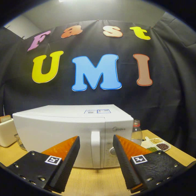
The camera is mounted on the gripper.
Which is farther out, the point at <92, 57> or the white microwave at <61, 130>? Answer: Between the point at <92, 57> and the white microwave at <61, 130>, the greater distance from the camera belongs to the point at <92, 57>.
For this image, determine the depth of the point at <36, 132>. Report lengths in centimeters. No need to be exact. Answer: Measured from the camera, the point at <36, 132> is 20 centimetres away.
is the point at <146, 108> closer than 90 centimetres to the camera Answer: yep
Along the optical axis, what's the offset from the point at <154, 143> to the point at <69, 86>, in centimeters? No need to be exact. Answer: Relative to the camera, the point at <69, 86> is deeper than the point at <154, 143> by 25 centimetres.
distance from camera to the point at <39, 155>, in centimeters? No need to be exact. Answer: Measured from the camera, the point at <39, 155> is 6 centimetres away.
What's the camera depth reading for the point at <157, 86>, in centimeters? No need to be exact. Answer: Looking through the camera, the point at <157, 86> is about 58 centimetres away.
